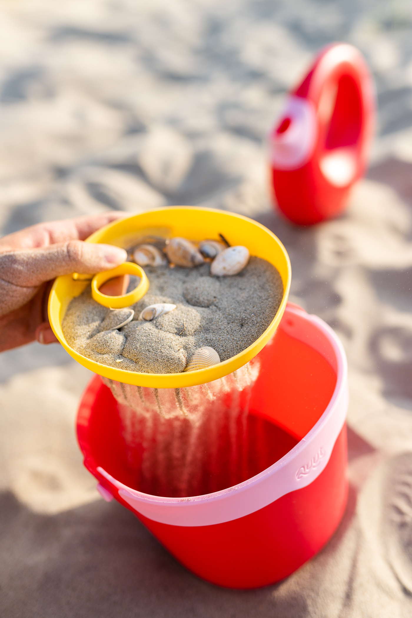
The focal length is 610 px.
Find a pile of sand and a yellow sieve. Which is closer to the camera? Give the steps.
Pile of sand: at (183, 325), depth ≈ 40.6 cm
Yellow sieve: at (195, 232), depth ≈ 47.5 cm
Comparison: 40.6 < 47.5
Closer to the camera: pile of sand
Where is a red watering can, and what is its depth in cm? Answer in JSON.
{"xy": [323, 136], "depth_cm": 73.0}
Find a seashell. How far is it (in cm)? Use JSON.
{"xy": [183, 252], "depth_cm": 45.4}
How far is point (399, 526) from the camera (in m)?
0.46
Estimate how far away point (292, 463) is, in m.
0.38
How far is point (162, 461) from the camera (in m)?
0.48
